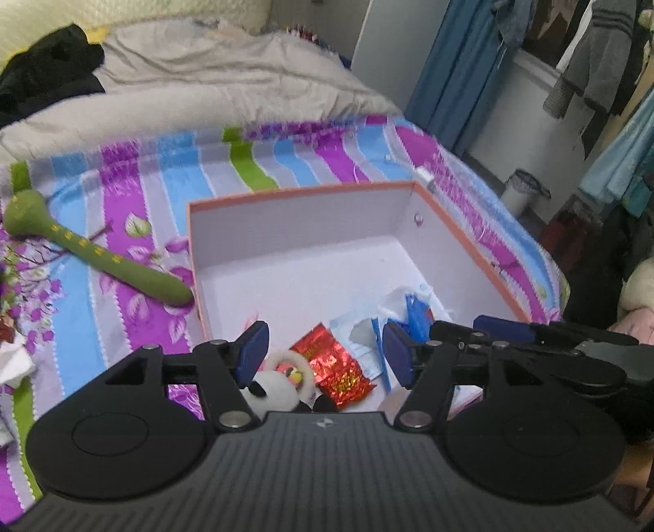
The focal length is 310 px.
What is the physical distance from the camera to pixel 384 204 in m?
0.460

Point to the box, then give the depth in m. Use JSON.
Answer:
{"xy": [311, 213], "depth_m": 0.416}

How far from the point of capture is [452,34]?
5.543 ft

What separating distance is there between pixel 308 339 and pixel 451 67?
2.352 m

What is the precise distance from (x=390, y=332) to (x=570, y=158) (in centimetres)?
224.0

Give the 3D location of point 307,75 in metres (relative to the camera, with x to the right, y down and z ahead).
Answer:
(-0.057, -0.558, 0.818)

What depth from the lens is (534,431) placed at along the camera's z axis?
0.150 feet

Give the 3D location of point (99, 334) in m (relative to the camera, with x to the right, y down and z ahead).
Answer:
(-0.288, 0.098, 0.302)

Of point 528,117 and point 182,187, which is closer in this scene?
point 182,187

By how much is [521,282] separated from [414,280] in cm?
22.8

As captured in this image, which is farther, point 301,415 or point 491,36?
point 491,36

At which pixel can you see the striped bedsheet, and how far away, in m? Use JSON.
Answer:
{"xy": [172, 164], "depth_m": 0.509}

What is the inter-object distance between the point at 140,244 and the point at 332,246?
299mm

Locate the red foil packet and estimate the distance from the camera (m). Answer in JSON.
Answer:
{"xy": [335, 368], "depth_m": 0.333}

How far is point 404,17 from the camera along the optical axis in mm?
1504

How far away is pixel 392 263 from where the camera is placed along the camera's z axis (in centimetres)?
49.0

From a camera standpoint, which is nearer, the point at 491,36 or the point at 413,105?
the point at 491,36

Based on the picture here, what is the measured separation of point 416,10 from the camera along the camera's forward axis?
1490 mm

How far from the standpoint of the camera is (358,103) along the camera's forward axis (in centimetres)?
78.4

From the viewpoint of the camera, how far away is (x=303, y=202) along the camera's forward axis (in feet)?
1.300
